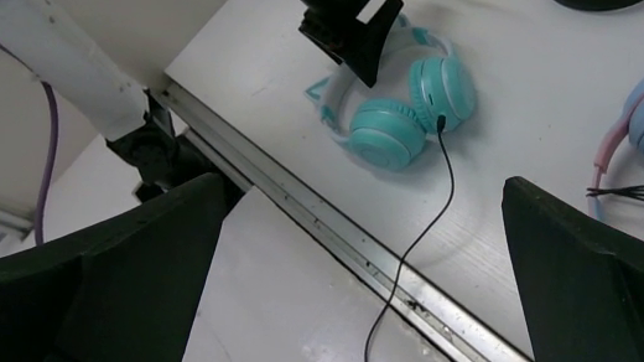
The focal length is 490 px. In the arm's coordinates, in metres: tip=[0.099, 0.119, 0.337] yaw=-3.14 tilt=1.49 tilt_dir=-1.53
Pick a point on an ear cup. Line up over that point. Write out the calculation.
Ear cup: at (387, 132)
Spot straight below the gripper: (554, 356)
Gap right in the image ≈ -0.114 m
Gap up in the image ≈ 0.207 m
Image right, in the arm's axes = (cos(yaw), sin(yaw)) = (cos(-3.14), sin(-3.14)) = (-1.000, -0.002)
Image up, in the arm's axes = (-sin(yaw), cos(yaw)) = (0.002, -1.000)
Move = gap right × image right + gap up × image up = -0.114 × (-1.000, -0.002) + 0.207 × (0.002, -1.000) = (0.114, -0.207) m
New position = tip + move = (0.099, 0.119) + (0.114, -0.207) = (0.213, -0.088) m
Distance to move = √(0.114² + (-0.207)²) = 0.236 m
Lined up already (within 0.02 m)? 0.236 ≥ 0.02, so no
